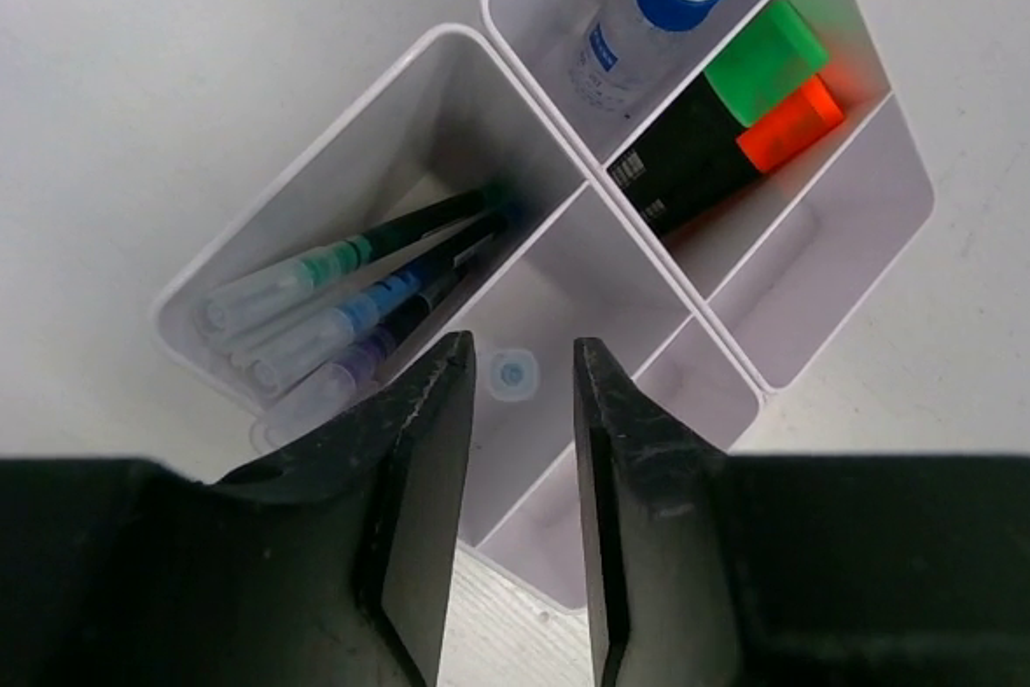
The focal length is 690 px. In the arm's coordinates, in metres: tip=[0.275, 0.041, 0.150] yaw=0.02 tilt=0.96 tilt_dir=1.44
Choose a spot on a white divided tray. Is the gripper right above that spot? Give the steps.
White divided tray: pixel (747, 310)
Going straight down, the gripper lands at: (469, 332)
Gap right in the image ≈ 0.121 m
Gap up in the image ≈ 0.009 m
Image right, in the arm's axes = (cos(yaw), sin(yaw)) = (cos(0.02), sin(0.02)) = (1.000, 0.020)
Image up, in the arm's axes = (-sin(yaw), cos(yaw)) = (-0.020, 1.000)
Move = gap right × image right + gap up × image up = 0.121 × (1.000, 0.020) + 0.009 × (-0.020, 1.000) = (0.121, 0.011) m
Target = tip + move = (0.275, 0.041) + (0.121, 0.011) = (0.396, 0.052) m
Length of the move = √(0.121² + 0.011²) = 0.121 m
Lined up (within 0.02 m)? 0.121 ≥ 0.02, so no
